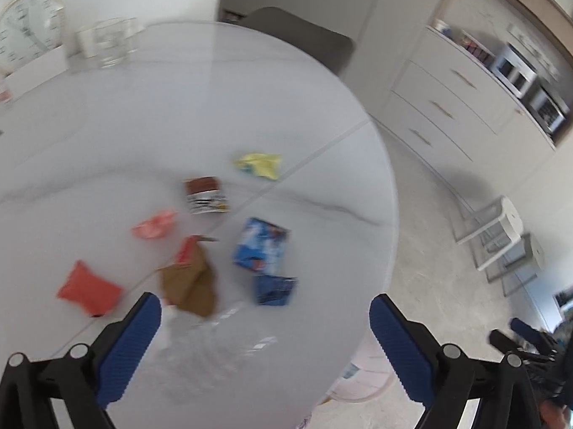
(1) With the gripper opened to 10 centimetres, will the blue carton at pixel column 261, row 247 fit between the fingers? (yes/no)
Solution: Yes.
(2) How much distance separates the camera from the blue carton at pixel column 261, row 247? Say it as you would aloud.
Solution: Twenty-nine centimetres.
